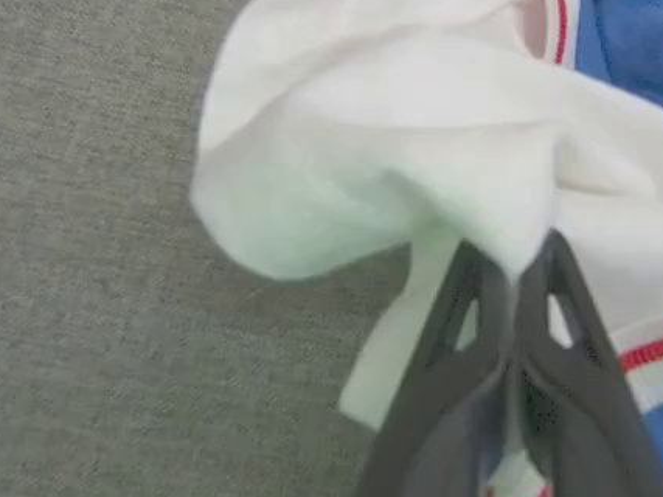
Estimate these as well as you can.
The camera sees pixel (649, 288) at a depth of 10.9 centimetres.
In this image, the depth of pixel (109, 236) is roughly 15.8 centimetres.
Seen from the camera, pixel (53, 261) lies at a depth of 15.7 centimetres.
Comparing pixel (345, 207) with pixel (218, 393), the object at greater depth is pixel (218, 393).
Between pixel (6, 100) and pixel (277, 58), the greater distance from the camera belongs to pixel (6, 100).
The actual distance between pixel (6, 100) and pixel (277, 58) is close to 6.2 centimetres.
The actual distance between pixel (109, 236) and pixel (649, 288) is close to 10.3 centimetres.
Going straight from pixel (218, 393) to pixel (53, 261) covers 4.0 centimetres.
